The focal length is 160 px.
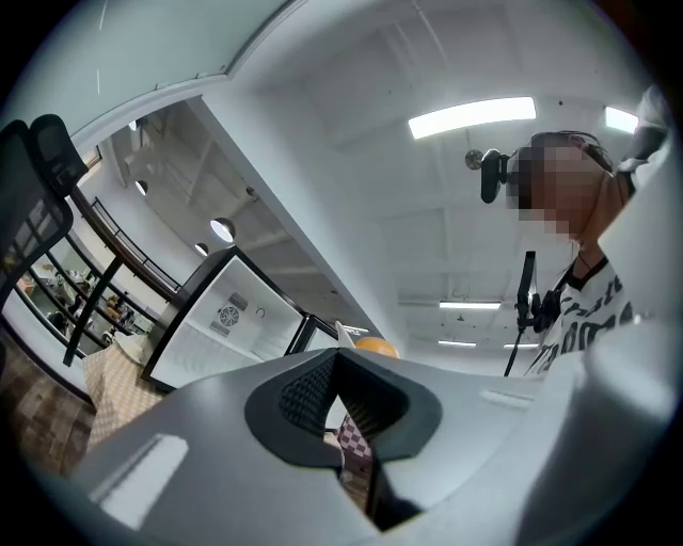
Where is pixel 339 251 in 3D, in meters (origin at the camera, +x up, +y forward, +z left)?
(0.292, 2.270, 0.001)

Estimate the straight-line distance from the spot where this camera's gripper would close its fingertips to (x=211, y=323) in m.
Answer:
0.685

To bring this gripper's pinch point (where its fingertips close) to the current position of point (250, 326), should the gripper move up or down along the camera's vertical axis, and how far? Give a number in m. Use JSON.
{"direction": "down", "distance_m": 0.203}

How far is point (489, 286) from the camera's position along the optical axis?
297.4 centimetres

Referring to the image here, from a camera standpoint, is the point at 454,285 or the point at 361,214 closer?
the point at 361,214

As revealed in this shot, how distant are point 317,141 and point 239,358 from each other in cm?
258.5

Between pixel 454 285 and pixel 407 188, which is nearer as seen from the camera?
pixel 407 188

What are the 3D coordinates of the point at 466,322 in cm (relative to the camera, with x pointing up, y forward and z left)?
(-155.7, 404.9, -386.2)

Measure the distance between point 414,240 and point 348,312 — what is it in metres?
3.013

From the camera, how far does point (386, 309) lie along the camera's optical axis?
371.5 cm

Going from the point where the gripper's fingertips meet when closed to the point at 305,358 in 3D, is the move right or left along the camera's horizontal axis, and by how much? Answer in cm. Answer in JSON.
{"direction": "left", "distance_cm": 2.9}

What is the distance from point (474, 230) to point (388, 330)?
293.6cm

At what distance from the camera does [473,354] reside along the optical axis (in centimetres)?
433.2

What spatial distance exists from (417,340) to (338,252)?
550.3cm

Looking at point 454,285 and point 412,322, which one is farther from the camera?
point 412,322

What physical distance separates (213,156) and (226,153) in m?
2.277

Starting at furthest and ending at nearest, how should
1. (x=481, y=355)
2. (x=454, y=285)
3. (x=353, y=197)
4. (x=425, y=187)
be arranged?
(x=481, y=355)
(x=454, y=285)
(x=353, y=197)
(x=425, y=187)

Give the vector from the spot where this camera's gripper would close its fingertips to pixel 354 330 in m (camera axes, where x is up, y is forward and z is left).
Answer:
(-1.974, 5.262, -0.507)

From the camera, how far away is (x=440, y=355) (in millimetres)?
4901

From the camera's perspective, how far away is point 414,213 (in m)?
2.608

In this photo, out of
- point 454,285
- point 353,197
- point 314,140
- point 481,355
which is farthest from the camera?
point 481,355

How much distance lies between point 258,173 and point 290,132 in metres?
0.833

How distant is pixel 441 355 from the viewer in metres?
4.881

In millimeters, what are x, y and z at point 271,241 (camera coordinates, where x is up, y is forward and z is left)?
(759, 3842, 1717)

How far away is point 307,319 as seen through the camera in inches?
26.22

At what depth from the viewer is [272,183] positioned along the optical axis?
1.395 m

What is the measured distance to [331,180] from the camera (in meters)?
2.145
